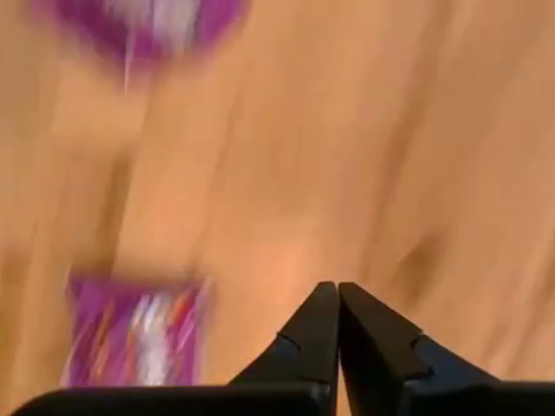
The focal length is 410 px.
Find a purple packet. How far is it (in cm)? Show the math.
Position in the image: (136, 325)
Edges: (74, 331), (198, 338)
Apparent span = sqrt((198 - 74)^2 + (338 - 331)^2) = 124 px
Physical span: about 6.8 cm
Depth = focal length * physical span / apparent span = 410 * 6.8 / 124 = 22.5 cm
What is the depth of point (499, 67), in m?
0.201
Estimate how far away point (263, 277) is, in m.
0.219
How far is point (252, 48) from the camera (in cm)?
20.0
